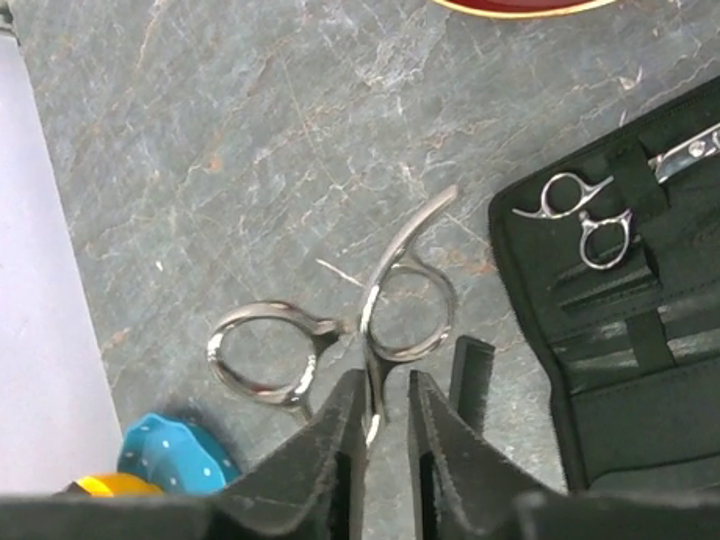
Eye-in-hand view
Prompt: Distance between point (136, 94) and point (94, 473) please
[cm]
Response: Approx. 43.0 centimeters

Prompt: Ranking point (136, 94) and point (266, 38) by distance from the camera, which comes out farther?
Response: Point (136, 94)

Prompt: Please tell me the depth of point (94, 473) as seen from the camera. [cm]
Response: Approx. 71.2 centimeters

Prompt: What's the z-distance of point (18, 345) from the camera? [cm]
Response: Approx. 68.7 centimeters

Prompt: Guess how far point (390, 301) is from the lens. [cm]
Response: Approx. 42.4 centimeters

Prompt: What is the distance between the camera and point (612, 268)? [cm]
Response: Approx. 31.4 centimeters

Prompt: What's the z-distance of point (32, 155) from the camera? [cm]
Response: Approx. 74.6 centimeters

